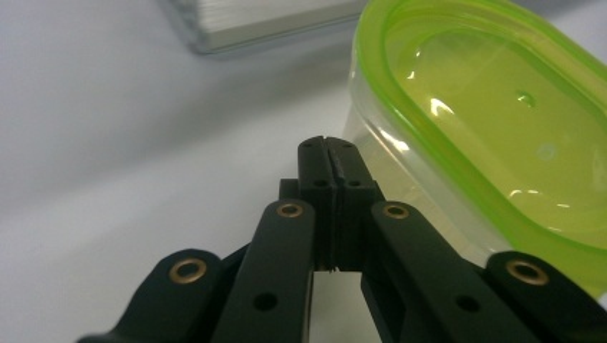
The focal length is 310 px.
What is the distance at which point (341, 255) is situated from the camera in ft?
0.274

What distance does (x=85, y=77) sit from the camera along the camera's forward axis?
132mm

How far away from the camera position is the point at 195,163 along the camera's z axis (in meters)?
0.124

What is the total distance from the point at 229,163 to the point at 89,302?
0.214 ft

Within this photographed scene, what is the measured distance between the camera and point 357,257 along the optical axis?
0.083m

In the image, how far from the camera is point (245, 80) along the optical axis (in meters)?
0.150

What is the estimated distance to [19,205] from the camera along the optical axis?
0.105m

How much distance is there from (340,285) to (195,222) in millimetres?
57

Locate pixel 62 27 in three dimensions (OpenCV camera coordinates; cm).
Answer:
(-11.1, -6.6, 14.2)

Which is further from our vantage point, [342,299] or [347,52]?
[347,52]

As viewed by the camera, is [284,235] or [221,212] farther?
[221,212]

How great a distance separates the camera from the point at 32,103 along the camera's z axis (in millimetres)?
122

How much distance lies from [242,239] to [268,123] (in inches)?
2.13

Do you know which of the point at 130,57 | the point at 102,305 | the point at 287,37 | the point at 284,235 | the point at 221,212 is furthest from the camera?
the point at 287,37

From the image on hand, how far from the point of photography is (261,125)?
0.458 feet

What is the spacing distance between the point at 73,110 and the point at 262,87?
0.079m

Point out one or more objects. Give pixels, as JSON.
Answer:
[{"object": "green lid", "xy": [494, 129]}]

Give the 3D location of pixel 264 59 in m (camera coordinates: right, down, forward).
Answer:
(-0.020, -0.058, 0.159)
